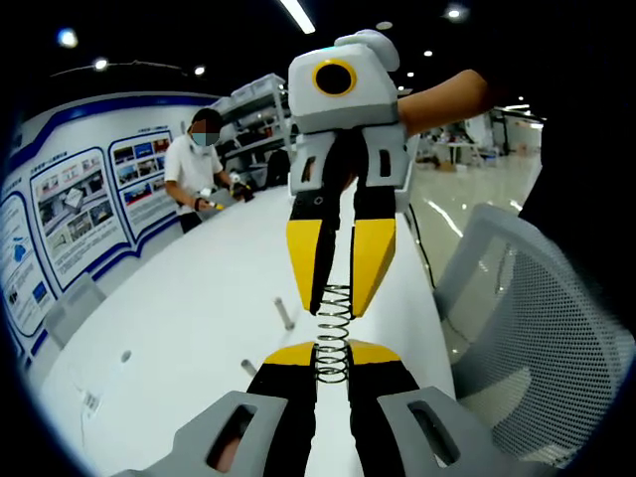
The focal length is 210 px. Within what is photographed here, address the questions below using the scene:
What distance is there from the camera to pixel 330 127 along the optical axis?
13.9 centimetres

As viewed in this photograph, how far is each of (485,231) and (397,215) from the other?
0.413 m

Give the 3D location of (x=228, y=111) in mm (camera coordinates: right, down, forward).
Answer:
(-1190, -1626, 2029)

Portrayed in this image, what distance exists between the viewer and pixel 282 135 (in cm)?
196.8

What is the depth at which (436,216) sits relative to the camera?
2.286 meters

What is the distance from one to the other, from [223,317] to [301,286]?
343mm

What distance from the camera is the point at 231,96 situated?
76.79 inches

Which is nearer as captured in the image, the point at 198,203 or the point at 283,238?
the point at 283,238

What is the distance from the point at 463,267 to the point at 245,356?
1.147 ft

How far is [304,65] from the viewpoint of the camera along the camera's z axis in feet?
0.317

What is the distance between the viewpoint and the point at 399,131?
12.6 cm

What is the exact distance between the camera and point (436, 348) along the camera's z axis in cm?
21.9

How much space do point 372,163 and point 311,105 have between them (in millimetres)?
59

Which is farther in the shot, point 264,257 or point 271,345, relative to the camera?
point 264,257

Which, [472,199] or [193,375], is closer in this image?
[193,375]

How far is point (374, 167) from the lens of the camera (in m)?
0.117

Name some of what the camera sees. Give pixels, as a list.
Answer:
- grey mesh chair (538, 329)

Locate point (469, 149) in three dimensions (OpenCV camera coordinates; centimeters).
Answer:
(359.1, -232.6, 392.1)
